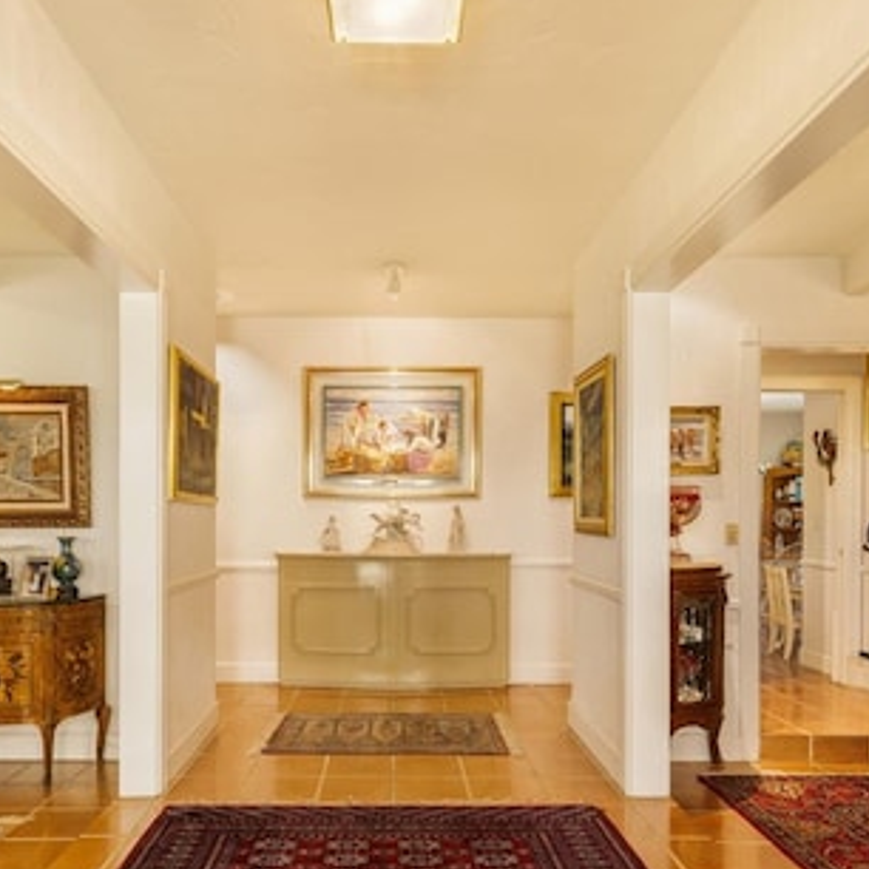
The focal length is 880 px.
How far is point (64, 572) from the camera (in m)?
4.293
